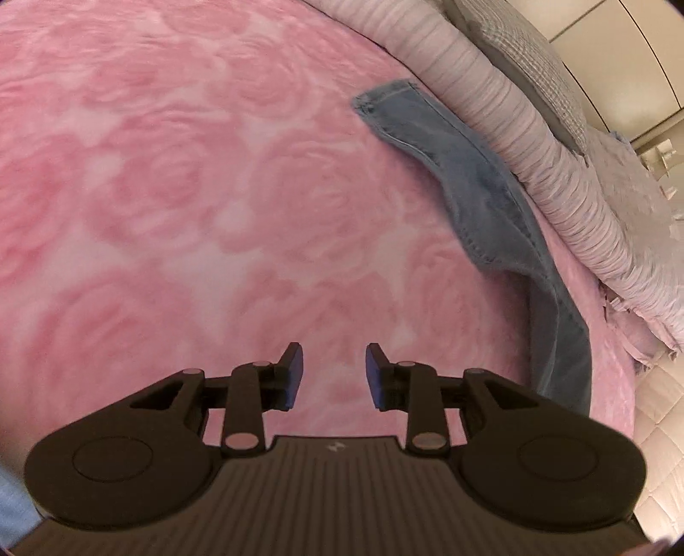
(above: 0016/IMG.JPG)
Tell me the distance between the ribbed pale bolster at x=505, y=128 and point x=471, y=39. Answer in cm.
14.5
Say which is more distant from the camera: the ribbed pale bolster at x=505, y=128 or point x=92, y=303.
ribbed pale bolster at x=505, y=128
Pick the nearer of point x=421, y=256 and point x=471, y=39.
point x=421, y=256
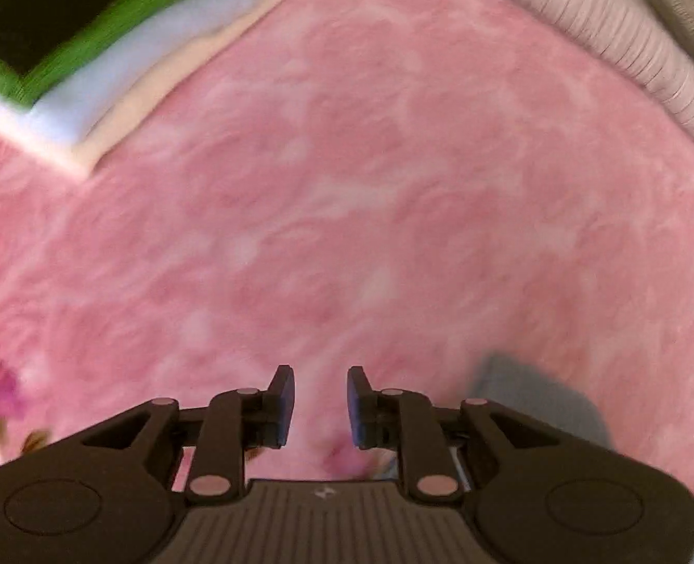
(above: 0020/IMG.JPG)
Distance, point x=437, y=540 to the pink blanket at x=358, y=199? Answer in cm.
25.0
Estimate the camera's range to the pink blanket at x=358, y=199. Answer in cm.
27.7
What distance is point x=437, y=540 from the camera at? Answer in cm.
4.7
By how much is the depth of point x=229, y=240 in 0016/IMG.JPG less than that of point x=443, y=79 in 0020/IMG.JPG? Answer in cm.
17.1
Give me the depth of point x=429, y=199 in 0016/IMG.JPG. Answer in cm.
26.8
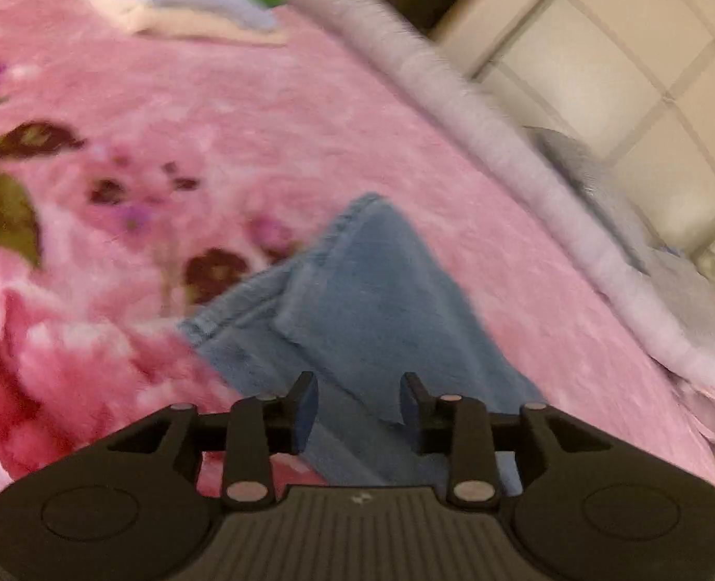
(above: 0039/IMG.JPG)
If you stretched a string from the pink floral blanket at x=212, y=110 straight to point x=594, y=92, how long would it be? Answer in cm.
209.9
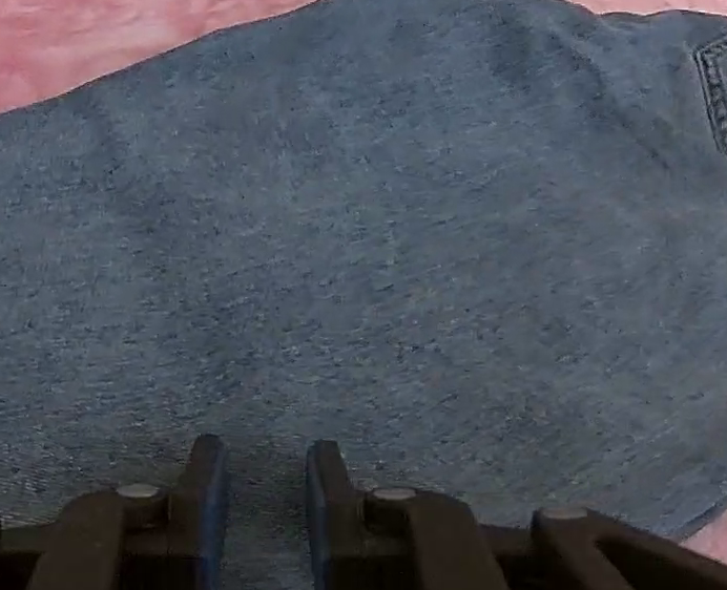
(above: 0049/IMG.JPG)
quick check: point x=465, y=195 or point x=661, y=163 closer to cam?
point x=465, y=195
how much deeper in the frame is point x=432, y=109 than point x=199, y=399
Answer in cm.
11.0
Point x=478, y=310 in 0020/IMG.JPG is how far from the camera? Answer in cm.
26.7
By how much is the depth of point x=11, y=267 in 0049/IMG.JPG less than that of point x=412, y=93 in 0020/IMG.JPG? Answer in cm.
13.1
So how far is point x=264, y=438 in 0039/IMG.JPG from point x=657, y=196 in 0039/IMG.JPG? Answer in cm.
245.7
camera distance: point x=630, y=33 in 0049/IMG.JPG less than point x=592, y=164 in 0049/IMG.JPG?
No.
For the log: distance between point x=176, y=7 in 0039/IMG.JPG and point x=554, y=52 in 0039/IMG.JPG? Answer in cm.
200.0
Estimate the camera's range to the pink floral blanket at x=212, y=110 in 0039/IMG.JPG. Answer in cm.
30.6
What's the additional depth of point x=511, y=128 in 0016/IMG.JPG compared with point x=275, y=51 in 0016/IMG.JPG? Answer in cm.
14.7
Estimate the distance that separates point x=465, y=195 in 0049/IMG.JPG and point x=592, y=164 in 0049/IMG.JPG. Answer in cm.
6.5
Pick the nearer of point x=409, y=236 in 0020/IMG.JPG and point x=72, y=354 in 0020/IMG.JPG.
point x=72, y=354 in 0020/IMG.JPG
